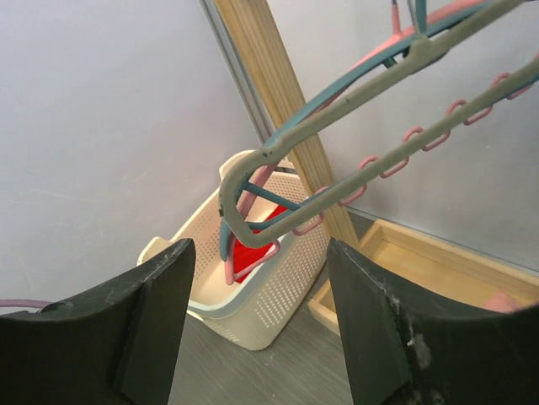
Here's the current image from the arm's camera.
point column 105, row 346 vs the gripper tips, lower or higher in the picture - Lower.
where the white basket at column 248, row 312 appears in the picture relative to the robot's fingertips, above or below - Below.
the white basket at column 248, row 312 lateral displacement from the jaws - Left: 2.6 cm.
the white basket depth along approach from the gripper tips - 13.2 cm.
